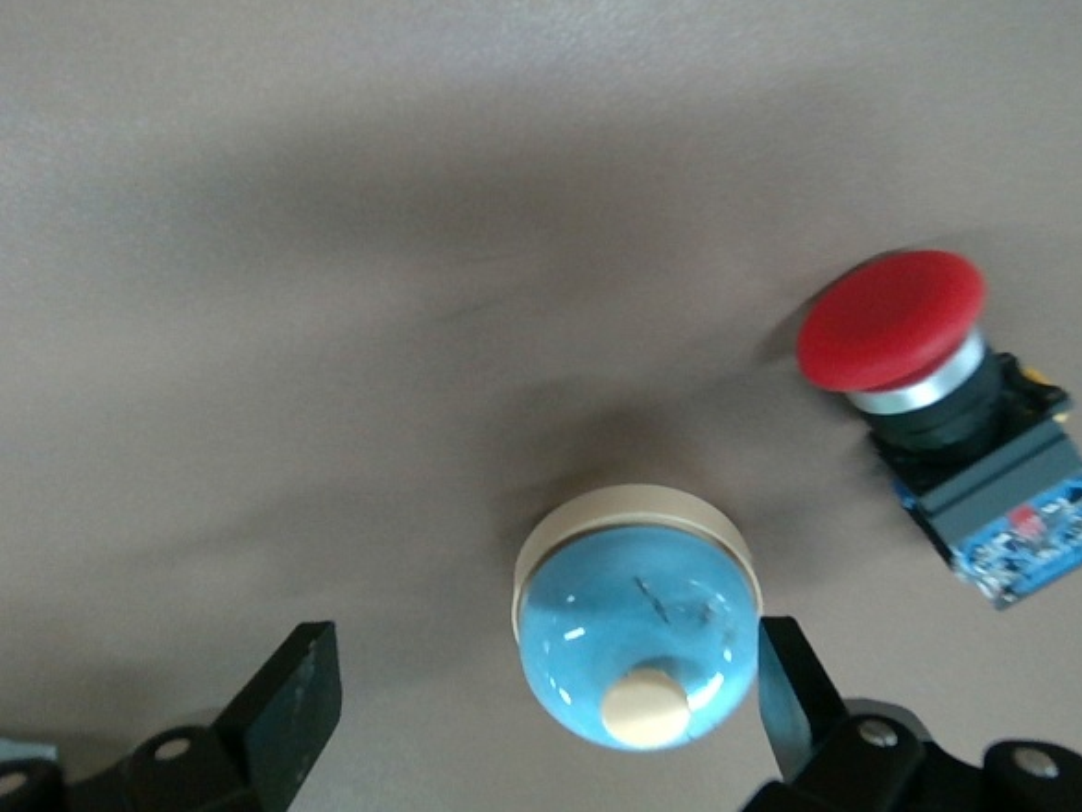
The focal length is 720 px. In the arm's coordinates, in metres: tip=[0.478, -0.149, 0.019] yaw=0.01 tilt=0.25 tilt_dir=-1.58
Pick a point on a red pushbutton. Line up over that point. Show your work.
Red pushbutton: pixel (892, 322)
Going straight down, the gripper lands at: (547, 631)
Offset right in the picture ≈ 0.069 m
Offset up in the picture ≈ 0.073 m
Picture right, in the arm's axes = (cos(yaw), sin(yaw)) = (cos(0.01), sin(0.01)) = (1.000, 0.010)
Picture up, in the arm's axes = (-sin(yaw), cos(yaw)) = (-0.010, 1.000)
Move = offset right · picture right + offset up · picture up = 0.069 · (1.000, 0.010) + 0.073 · (-0.010, 1.000) = (0.068, 0.074) m
New position = tip + move = (0.478, -0.149) + (0.068, 0.074) = (0.546, -0.075) m
Distance to move = √(0.068² + 0.074²) = 0.100 m
Lined up to begin with (within 0.02 m)? 0.100 ≥ 0.02, so no
